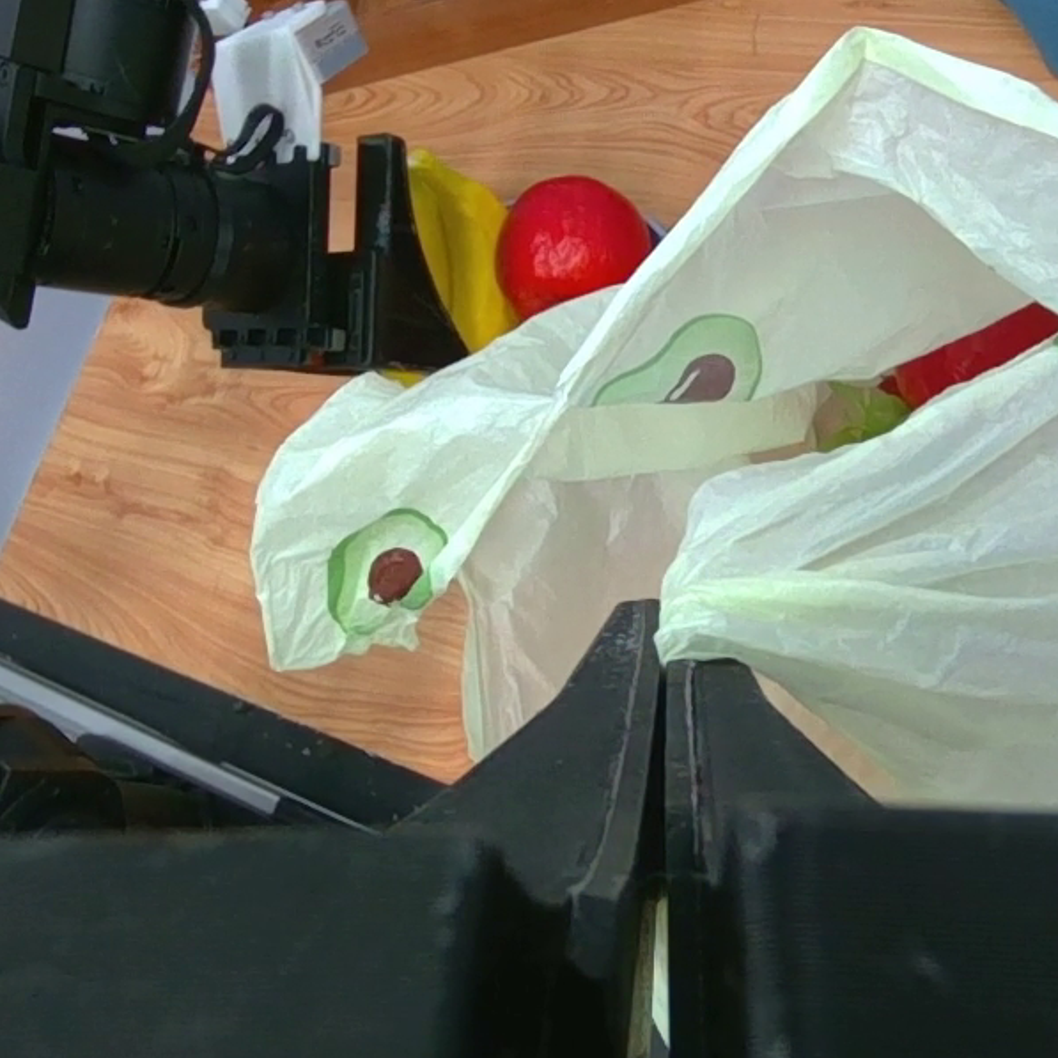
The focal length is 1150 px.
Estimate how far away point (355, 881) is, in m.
0.034
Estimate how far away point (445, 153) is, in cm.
68.0
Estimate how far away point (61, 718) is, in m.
0.665
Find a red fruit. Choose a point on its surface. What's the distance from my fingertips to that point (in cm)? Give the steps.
Where the fingertips would meet: pixel (656, 638), depth: about 14.9 cm
Red fruit: pixel (578, 238), depth: about 53.1 cm
Ahead = object depth - fingertip depth = 53.1 - 14.9 = 38.2 cm
Right of the fingertips: about -3.8 cm
Down from the fingertips: about -14.2 cm
Distance = sqrt(ahead^2 + right^2 + down^2) = sqrt(38.2^2 + (-3.8)^2 + (-14.2)^2) = 40.9 cm
